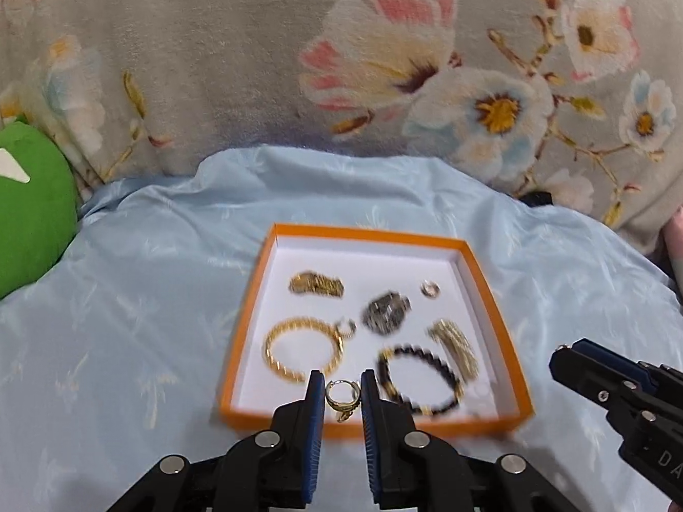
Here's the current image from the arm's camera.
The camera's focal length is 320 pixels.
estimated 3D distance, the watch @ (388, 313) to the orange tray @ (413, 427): 18 centimeters.
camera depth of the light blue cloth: 20 centimeters.
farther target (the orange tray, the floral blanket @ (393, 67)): The floral blanket.
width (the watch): 3 centimeters.
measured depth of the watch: 26 centimeters.
